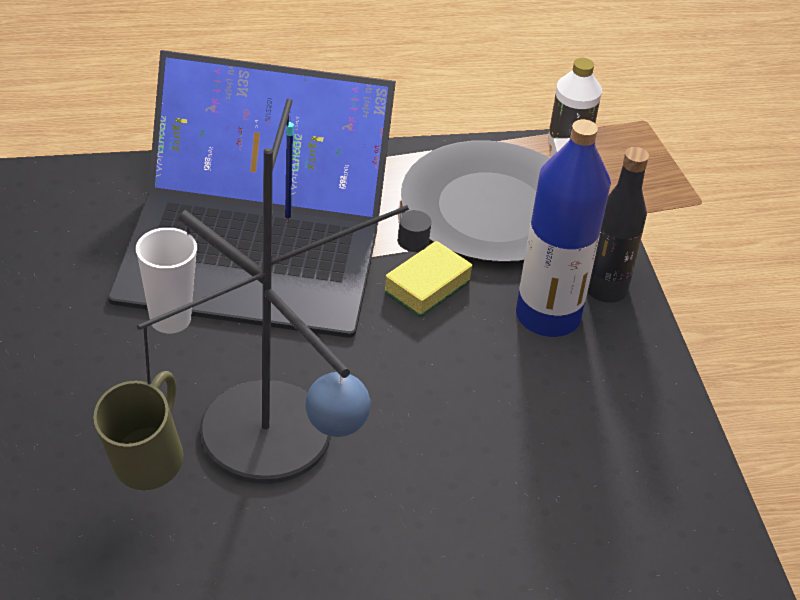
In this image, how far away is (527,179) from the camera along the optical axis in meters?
2.151

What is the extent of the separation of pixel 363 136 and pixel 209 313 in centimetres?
33.4

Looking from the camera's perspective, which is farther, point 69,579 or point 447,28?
point 447,28

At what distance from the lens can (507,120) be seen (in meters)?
3.320

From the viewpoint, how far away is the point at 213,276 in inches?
76.74

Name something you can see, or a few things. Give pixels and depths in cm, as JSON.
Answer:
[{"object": "cup", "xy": [167, 275], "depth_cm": 157.5}, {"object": "laptop", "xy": [225, 184], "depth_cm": 205.0}]

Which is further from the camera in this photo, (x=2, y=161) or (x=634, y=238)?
(x=2, y=161)

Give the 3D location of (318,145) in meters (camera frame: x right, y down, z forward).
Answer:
(-0.112, -0.213, 2.028)

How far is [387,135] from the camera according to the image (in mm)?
2018

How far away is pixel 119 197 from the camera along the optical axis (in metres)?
2.070

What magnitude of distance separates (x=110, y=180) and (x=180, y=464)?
638 mm

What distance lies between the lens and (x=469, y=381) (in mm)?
1862

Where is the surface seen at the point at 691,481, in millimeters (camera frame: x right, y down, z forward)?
(351, 218, 1769)

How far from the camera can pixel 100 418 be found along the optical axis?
5.023 feet

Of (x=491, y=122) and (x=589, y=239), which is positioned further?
(x=491, y=122)

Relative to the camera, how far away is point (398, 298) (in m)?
1.949

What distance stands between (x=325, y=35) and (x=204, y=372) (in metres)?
1.821

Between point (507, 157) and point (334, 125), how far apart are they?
294 millimetres
